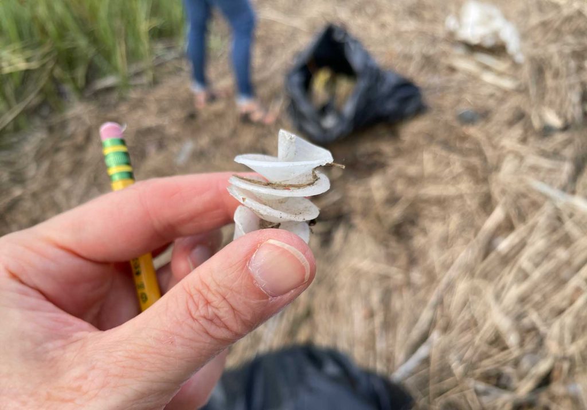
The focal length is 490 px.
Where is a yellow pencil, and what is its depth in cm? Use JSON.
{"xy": [121, 182], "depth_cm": 17.3}
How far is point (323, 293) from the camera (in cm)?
25.4
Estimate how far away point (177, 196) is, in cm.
17.5
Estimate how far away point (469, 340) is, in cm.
21.8
